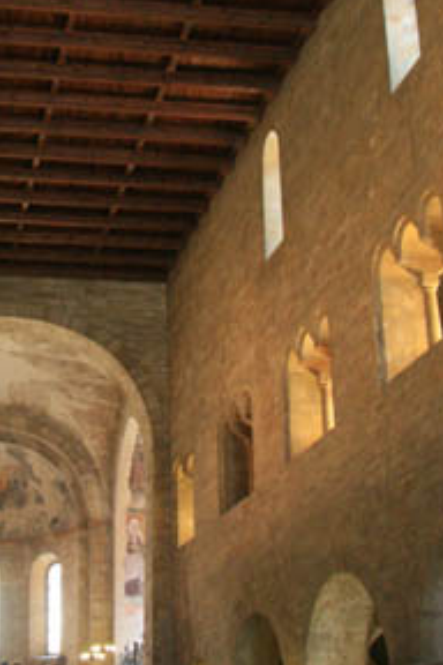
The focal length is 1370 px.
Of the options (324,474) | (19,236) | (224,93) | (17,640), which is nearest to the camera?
(324,474)

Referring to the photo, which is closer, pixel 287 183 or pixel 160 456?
pixel 287 183

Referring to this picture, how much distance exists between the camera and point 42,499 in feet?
116

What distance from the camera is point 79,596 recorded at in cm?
3338

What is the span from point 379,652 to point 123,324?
299 inches

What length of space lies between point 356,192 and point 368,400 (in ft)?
7.99

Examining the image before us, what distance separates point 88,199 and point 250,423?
5034 mm

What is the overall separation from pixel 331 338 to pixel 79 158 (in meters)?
6.37

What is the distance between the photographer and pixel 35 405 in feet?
103

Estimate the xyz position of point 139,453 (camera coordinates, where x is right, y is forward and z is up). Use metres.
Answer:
(-1.86, 31.04, -2.74)

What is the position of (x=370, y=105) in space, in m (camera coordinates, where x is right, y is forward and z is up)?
(1.69, 15.64, 2.59)

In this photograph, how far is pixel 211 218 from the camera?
75.4 ft

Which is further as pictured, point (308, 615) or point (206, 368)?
point (206, 368)

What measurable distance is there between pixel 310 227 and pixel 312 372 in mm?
2023

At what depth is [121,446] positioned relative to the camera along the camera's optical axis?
1239 inches

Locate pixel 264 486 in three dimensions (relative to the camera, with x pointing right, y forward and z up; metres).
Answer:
(0.58, 19.15, -2.12)

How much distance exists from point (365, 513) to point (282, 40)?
716 centimetres

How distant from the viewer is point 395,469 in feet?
47.4

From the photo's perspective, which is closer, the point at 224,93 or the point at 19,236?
the point at 224,93

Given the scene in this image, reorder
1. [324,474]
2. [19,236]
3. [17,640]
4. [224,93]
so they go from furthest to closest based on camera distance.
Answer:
[17,640] > [19,236] > [224,93] > [324,474]

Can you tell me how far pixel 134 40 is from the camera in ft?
60.4

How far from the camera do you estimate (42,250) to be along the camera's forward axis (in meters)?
24.7

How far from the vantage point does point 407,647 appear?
13.9 m
